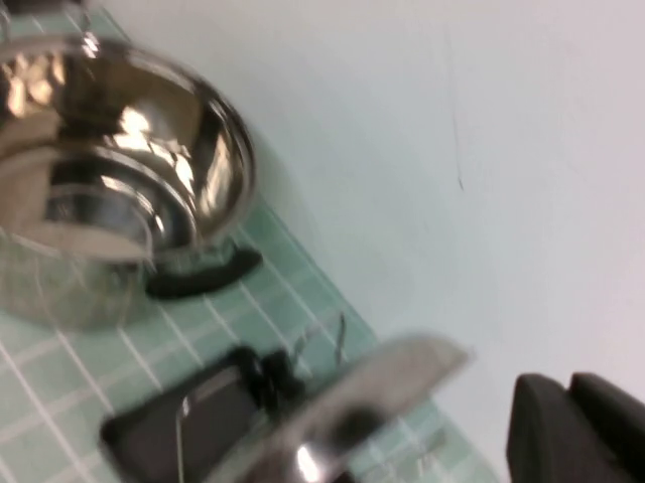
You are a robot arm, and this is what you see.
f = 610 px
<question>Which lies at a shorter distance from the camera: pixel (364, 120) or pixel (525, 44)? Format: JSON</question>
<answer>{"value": "pixel (525, 44)"}</answer>
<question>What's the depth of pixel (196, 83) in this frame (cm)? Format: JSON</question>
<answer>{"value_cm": 53.7}</answer>
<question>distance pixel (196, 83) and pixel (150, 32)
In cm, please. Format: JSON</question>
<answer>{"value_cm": 18.8}</answer>
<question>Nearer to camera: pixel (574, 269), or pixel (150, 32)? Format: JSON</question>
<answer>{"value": "pixel (574, 269)"}</answer>
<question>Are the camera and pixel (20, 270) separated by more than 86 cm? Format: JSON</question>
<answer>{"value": false}</answer>
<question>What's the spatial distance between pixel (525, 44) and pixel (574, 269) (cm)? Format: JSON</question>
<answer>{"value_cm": 15.9}</answer>
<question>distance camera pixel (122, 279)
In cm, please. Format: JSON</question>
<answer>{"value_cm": 42.0}</answer>
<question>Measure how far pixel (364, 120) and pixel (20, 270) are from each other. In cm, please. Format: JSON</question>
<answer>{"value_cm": 29.0}</answer>
